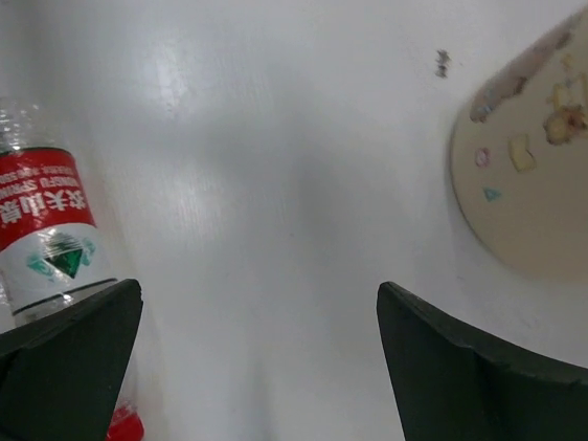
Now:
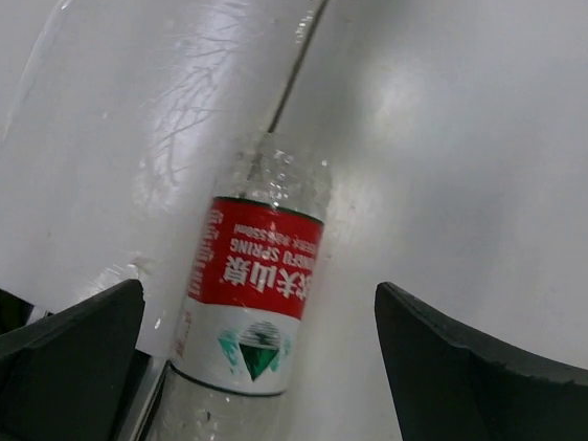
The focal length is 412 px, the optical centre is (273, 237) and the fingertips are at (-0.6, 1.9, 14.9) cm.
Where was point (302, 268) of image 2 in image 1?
[64, 186]
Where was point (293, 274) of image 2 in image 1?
[58, 192]
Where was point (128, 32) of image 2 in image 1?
out of view
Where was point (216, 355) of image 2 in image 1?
[32, 278]
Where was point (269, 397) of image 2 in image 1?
[97, 285]
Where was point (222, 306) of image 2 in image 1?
[15, 242]
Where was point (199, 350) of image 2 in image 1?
[19, 283]
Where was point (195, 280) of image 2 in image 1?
out of view
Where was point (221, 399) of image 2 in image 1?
[53, 305]
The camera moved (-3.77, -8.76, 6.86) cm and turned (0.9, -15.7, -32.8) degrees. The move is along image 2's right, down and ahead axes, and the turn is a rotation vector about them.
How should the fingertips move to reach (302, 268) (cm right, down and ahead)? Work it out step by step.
Match in image 1: (64, 186)
Lens distortion: small
With the camera's turn undone = (64, 186) rotated by (-0.9, 15.7, 32.8) degrees = (239, 130)
Shift in y = 130 − 268 = -138 px
Pixels from centre = 130 − 237 = -107 px
Depth = (focal length × move down − pixels from centre × move ahead) / shift = (412 × (-8.76) − (-107) × 6.86) / (-138) = (-3609.12 − (-734.02)) / (-138) = -2875.1 / (-138) = 20.8 cm
Right of the camera = (x − centre x) × depth / focal length = (302 − 273) × 20.8 / 412 = 1.5 cm
Down from the camera = (y − centre y) × depth / focal length = (268 − 237) × 20.8 / 412 = 1.6 cm
Offset = (right, down, depth) − fingertips = (1.5, 1.6, 20.8) − (-0.6, 1.9, 14.9) = (2.1, -0.3, 5.9) cm
Between the fingers? no
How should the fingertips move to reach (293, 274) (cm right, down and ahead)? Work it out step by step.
Match in image 1: (58, 192)
Lens distortion: small
With the camera's turn undone = (58, 192) rotated by (-0.9, 15.7, 32.8) degrees = (232, 132)
Shift in y = 132 − 274 = -142 px
Pixels from centre = 132 − 237 = -105 px
Depth = (focal length × move down − pixels from centre × move ahead) / shift = (412 × (-8.76) − (-105) × 6.86) / (-142) = (-3609.12 − (-720.3)) / (-142) = -2888.82 / (-142) = 20.3 cm
Right of the camera = (x − centre x) × depth / focal length = (293 − 273) × 20.3 / 412 = 1.0 cm
Down from the camera = (y − centre y) × depth / focal length = (274 − 237) × 20.3 / 412 = 1.8 cm
Offset = (right, down, depth) − fingertips = (1.0, 1.8, 20.3) − (-0.6, 1.9, 14.9) = (1.6, -0.1, 5.4) cm
Between the fingers? no
